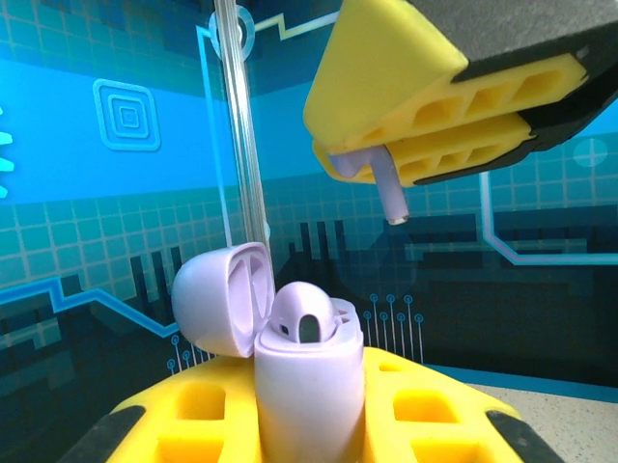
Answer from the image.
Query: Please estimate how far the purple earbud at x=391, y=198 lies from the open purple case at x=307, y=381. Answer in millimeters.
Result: 56
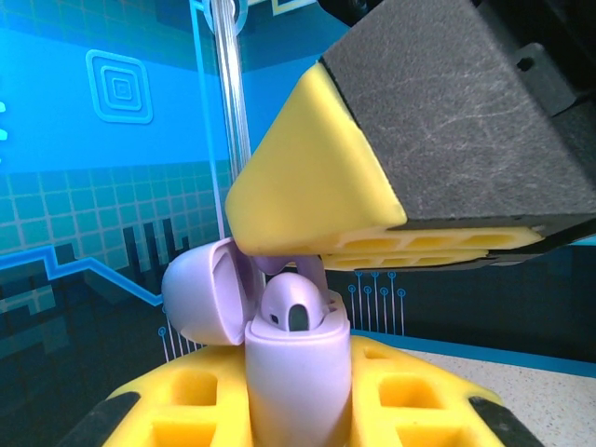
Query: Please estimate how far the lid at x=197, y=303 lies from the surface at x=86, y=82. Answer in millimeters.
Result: 632
